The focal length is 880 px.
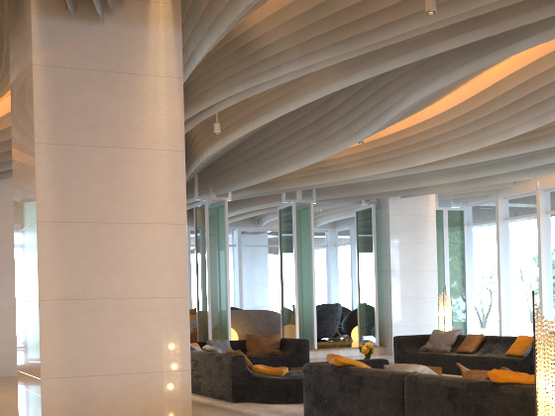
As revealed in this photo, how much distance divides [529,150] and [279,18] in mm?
6817

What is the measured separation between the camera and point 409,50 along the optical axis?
8.72 meters

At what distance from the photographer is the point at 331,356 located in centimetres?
832

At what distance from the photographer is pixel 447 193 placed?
817 inches

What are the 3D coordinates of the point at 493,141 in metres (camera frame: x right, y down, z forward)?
(3.24, -1.00, 13.30)

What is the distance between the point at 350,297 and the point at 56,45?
20121 millimetres

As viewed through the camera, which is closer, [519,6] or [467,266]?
[519,6]

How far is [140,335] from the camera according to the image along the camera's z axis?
7.28m

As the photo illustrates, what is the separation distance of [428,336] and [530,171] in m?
4.02

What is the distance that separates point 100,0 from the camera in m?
7.29

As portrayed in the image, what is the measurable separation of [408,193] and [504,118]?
22.9ft

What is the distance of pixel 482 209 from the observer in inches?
823

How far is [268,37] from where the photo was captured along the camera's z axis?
29.3 feet

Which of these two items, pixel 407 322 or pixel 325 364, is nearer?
pixel 325 364

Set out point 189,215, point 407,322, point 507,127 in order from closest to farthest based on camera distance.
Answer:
point 507,127 → point 407,322 → point 189,215

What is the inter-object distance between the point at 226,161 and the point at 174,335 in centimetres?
993

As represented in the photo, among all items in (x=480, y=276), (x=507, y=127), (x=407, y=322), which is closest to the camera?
(x=507, y=127)

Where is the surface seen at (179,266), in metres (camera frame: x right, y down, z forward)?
(-0.83, 0.50, 7.50)

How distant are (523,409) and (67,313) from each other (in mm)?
3642

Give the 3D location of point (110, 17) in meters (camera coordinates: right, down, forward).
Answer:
(-1.38, -1.56, 7.51)

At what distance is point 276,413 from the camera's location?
9137mm

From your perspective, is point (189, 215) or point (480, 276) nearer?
point (480, 276)

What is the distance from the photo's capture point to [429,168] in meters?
15.8
